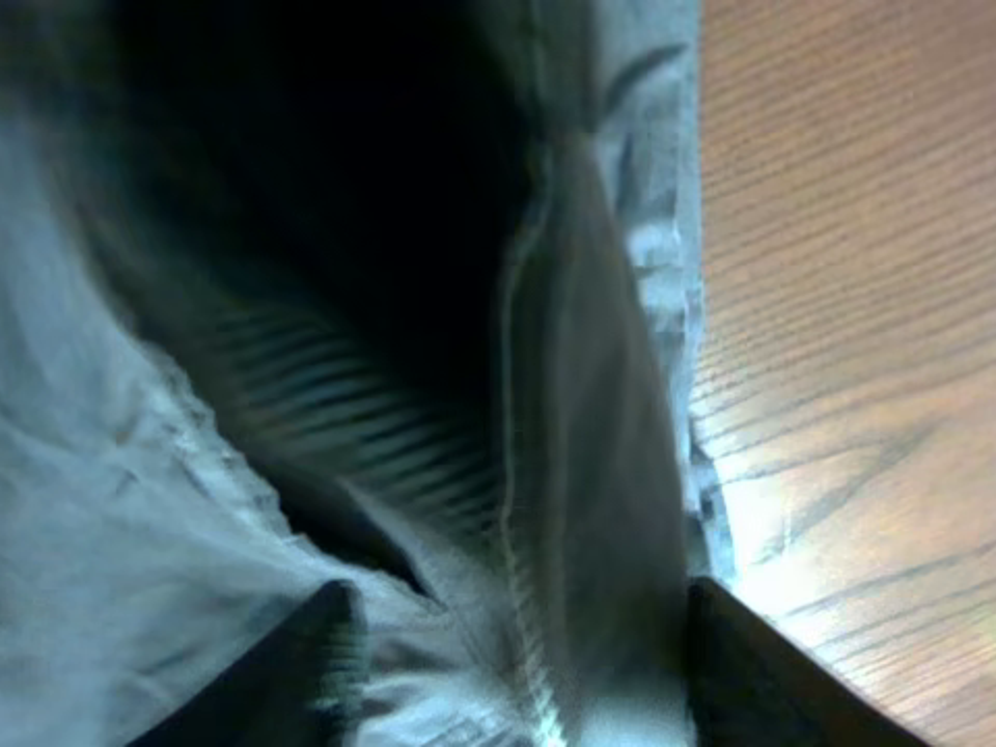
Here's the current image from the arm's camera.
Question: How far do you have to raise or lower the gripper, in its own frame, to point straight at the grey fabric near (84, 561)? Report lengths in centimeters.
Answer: Go 6.5 cm down.

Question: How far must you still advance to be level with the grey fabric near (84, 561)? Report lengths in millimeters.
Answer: Close to 83 mm.

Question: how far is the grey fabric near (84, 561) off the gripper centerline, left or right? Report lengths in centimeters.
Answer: Just about 12.9 cm to the left.

